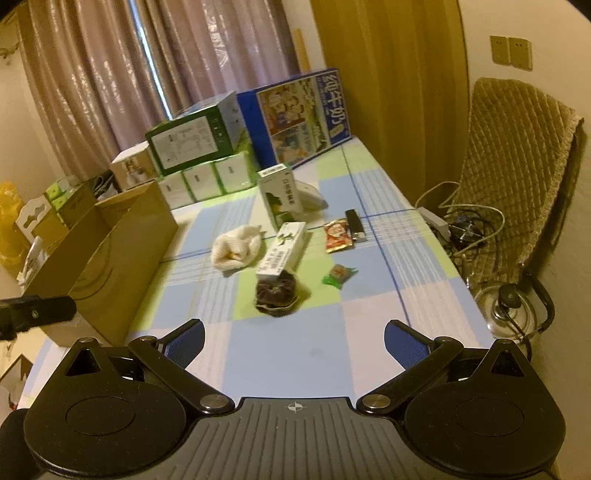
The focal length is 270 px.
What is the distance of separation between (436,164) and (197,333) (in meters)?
1.033

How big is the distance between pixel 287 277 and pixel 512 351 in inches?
12.08

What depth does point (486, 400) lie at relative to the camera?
0.049m

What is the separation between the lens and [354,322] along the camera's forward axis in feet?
1.054

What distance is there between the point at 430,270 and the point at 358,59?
2.216 feet

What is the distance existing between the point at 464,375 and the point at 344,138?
78.6 centimetres

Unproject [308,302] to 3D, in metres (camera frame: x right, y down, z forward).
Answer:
(0.018, 0.062, 0.363)

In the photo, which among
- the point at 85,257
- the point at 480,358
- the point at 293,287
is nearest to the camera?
the point at 480,358

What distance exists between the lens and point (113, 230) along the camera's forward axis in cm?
39.1

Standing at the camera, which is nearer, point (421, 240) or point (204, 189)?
point (421, 240)

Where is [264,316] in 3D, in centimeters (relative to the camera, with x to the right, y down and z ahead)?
(-3.9, 8.0, 36.1)

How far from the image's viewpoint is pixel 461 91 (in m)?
0.707

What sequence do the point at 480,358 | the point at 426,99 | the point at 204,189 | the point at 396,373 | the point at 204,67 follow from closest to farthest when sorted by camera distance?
the point at 480,358 < the point at 396,373 < the point at 204,189 < the point at 426,99 < the point at 204,67

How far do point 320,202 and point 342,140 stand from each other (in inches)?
13.69

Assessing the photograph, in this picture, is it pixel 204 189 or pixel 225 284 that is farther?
pixel 204 189

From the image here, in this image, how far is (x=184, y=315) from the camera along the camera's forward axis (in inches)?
15.63

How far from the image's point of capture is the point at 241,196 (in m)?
0.651

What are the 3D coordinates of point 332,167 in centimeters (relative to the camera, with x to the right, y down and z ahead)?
(9.2, -21.5, 64.8)

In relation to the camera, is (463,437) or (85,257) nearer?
(463,437)

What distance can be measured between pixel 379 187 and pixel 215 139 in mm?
382

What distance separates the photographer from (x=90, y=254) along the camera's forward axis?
535 mm

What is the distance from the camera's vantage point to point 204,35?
3.696 ft

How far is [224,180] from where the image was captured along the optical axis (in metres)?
0.649
